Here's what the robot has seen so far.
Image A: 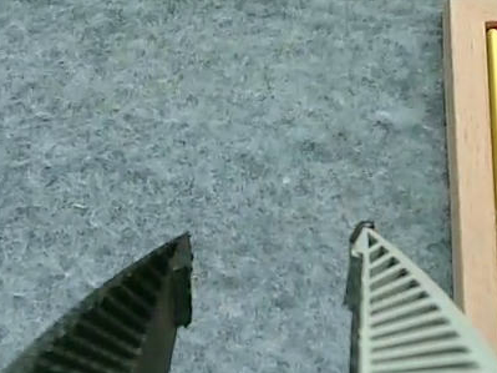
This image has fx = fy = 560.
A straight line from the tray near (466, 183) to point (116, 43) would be twelve centimetres long.
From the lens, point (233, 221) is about eighteen centimetres away.
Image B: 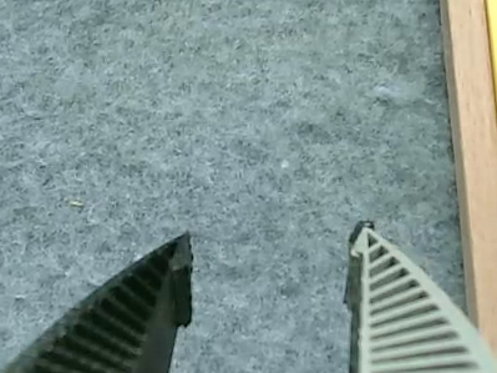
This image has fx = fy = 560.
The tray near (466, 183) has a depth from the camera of sixteen centimetres.
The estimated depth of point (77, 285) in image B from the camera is seventeen centimetres.
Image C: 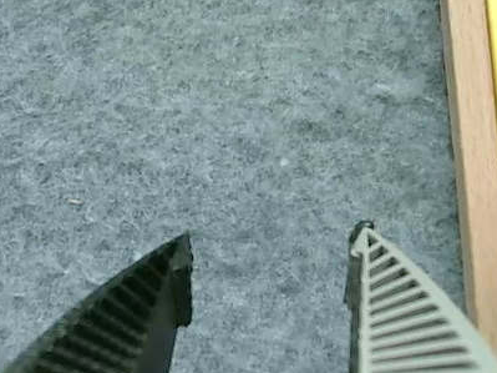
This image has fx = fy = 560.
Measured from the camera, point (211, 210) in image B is seventeen centimetres away.
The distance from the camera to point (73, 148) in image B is eighteen centimetres.
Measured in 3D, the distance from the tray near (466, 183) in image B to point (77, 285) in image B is twelve centimetres.
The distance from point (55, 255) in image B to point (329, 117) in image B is ten centimetres.
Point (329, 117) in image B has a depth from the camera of eighteen centimetres.
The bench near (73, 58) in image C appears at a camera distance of nineteen centimetres.
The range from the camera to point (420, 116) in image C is seventeen centimetres.
